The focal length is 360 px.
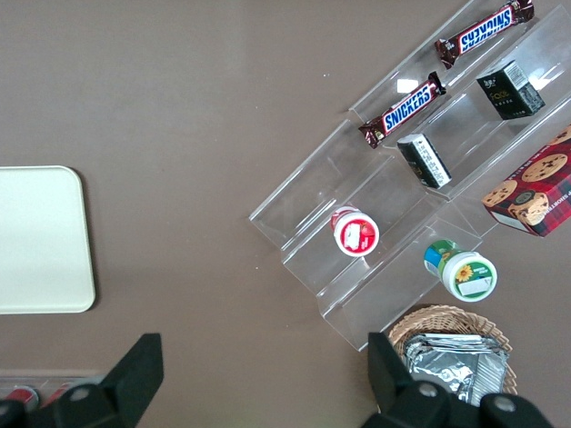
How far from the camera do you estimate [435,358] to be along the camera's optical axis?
0.60m

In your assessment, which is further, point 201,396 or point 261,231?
point 201,396

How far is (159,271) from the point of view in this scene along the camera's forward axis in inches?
25.04

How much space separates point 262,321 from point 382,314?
0.22m

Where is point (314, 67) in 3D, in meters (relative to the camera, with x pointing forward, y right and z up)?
(0.571, 0.045, 0.233)

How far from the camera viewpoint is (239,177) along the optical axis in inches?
23.79

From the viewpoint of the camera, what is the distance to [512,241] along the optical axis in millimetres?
614

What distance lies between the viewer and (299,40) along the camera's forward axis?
0.56 m

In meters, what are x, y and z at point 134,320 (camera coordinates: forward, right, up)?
(0.654, -0.271, -0.191)

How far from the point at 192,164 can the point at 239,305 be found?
25.9cm

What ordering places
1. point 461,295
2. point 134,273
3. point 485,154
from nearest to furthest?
point 461,295
point 485,154
point 134,273

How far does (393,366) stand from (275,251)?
51.7 centimetres

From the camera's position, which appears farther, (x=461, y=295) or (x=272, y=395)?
(x=272, y=395)

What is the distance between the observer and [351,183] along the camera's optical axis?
599 millimetres

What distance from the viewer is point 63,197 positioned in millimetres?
617

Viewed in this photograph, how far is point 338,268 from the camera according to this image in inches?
23.66

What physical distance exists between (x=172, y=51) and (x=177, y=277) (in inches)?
14.75

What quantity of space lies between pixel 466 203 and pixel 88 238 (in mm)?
617

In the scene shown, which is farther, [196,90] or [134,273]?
[134,273]

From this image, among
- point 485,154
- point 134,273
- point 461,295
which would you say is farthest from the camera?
point 134,273

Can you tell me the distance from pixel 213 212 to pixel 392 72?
36.9cm

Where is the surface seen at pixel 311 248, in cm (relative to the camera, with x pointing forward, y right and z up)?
(59.7, 4.3, -5.7)

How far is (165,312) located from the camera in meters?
0.65
